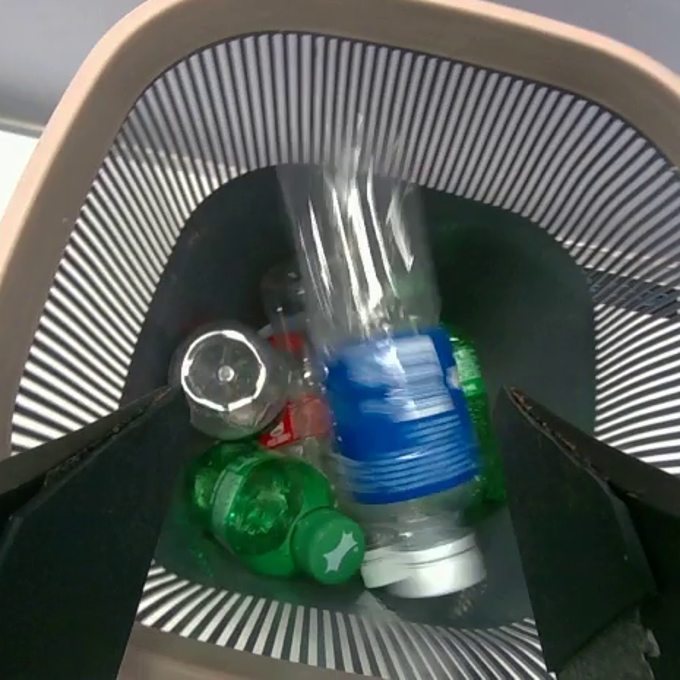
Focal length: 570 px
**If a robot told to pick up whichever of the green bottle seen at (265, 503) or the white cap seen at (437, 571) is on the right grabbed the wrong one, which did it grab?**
the green bottle

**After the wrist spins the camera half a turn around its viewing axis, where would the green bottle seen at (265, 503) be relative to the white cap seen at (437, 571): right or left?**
right

